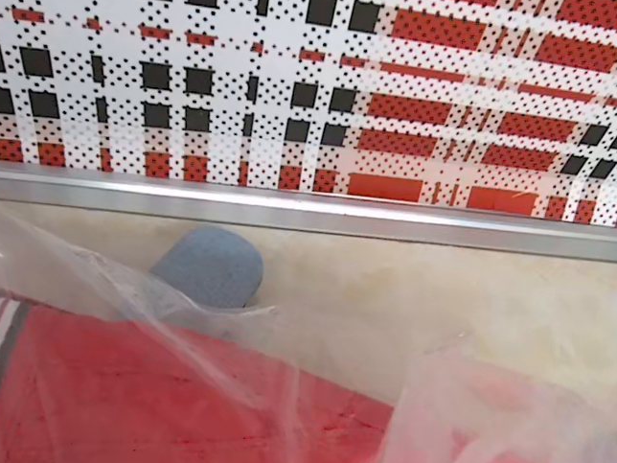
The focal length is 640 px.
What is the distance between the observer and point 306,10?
0.469 m

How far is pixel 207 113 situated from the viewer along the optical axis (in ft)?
1.717

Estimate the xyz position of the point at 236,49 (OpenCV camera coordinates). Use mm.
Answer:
(-49, -117, 487)

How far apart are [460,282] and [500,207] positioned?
0.423ft

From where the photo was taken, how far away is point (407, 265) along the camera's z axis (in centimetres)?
51.7

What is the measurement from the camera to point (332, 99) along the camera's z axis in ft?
1.714

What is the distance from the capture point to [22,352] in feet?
0.850

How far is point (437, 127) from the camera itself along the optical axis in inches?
21.62

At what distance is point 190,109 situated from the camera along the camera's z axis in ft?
1.708

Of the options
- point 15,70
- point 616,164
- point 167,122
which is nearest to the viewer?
point 15,70

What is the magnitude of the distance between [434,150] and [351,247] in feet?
0.385

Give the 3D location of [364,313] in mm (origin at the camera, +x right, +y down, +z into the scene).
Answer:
(43, 59, 476)

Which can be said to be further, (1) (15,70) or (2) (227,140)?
(2) (227,140)

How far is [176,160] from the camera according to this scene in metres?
0.550

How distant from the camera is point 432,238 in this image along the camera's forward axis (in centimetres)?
55.4

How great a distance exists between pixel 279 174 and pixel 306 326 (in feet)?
0.511

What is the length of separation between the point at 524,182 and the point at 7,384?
47.9 centimetres

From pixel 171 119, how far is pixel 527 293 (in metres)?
0.312

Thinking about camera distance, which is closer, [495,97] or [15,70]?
[15,70]

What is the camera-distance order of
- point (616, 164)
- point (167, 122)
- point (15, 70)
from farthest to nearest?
1. point (616, 164)
2. point (167, 122)
3. point (15, 70)

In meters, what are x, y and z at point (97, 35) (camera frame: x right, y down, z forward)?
(-0.142, -0.120, 0.474)

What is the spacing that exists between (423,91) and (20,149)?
317mm

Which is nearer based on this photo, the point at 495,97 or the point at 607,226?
the point at 495,97
